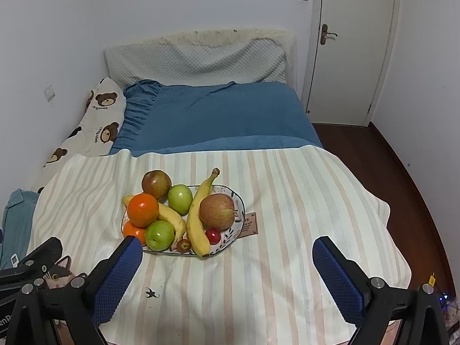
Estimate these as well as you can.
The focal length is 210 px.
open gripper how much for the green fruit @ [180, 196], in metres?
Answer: around 0.051 metres
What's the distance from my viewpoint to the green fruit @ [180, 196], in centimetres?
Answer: around 40.6 centimetres
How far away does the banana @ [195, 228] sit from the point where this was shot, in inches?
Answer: around 14.2 inches
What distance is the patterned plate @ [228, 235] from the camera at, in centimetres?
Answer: around 37.4 centimetres
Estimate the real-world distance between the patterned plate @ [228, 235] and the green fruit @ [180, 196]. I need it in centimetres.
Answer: around 12.3 centimetres
